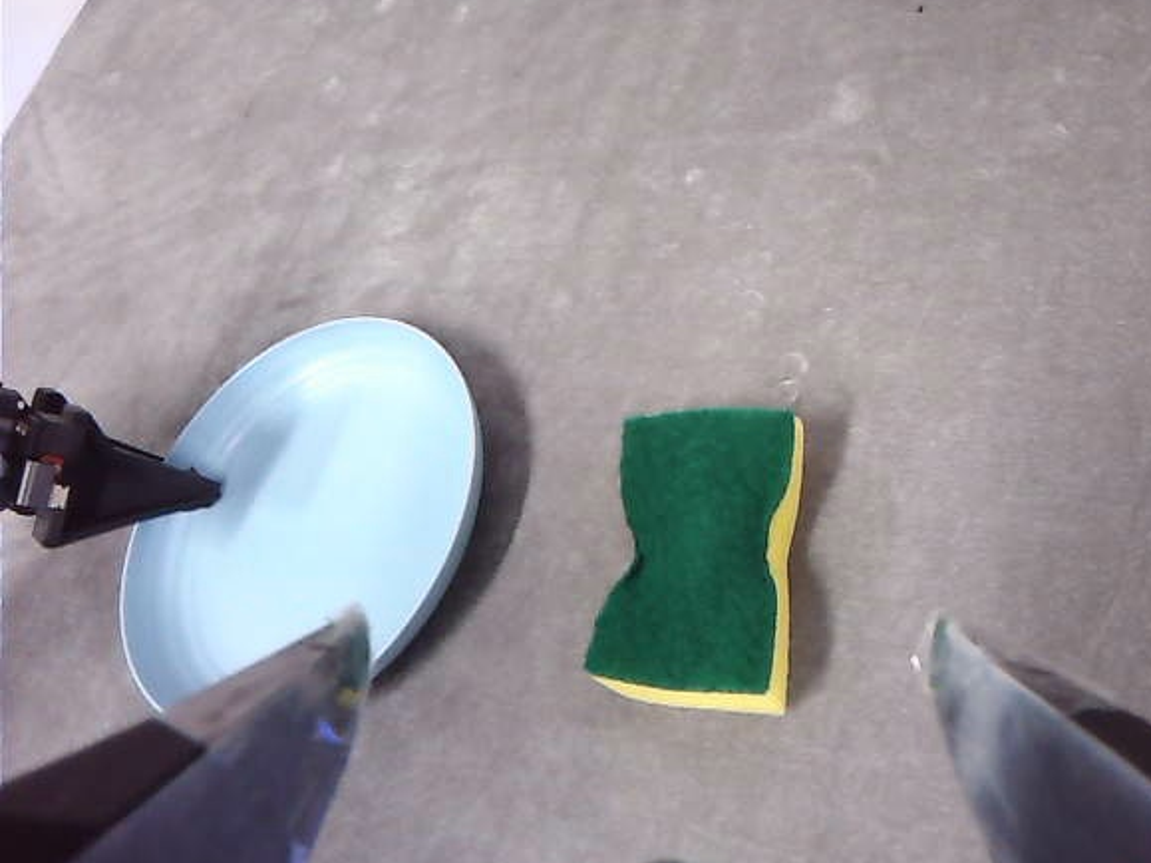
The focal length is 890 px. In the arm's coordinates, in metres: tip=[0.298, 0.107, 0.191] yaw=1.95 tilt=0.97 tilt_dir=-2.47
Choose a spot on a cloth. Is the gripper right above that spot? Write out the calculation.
Cloth: pixel (700, 553)
Spot straight below the gripper: (871, 831)
Offset right in the image ≈ -0.040 m
Offset up in the image ≈ 0.084 m
Image right, in the arm's axes = (cos(yaw), sin(yaw)) = (cos(1.95), sin(1.95)) = (-0.370, 0.929)
Image up, in the arm's axes = (-sin(yaw), cos(yaw)) = (-0.929, -0.370)
Move = offset right * image right + offset up * image up = -0.040 * (-0.370, 0.929) + 0.084 * (-0.929, -0.370) = (-0.063, -0.068) m
Goal = tip + move = (0.298, 0.107) + (-0.063, -0.068) = (0.235, 0.039) m
Length of the move = sqrt((-0.063)^2 + (-0.068)^2) = 0.093 m
Lined up (within 0.02 m)? 0.093 >= 0.02, so no
